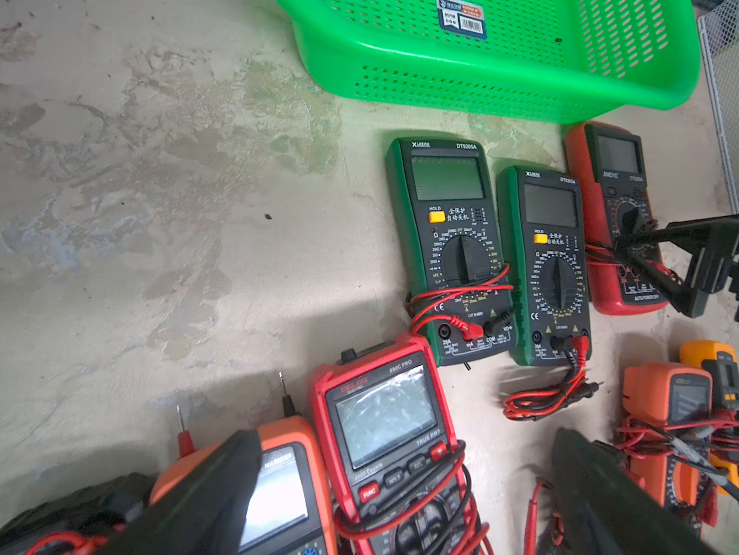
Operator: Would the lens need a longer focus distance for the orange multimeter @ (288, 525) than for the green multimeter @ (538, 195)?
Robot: no
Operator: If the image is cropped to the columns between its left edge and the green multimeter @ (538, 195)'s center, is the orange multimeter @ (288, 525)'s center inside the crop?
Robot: yes
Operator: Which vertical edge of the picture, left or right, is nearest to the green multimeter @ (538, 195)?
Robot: right
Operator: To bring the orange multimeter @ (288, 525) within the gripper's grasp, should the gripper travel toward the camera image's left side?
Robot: yes
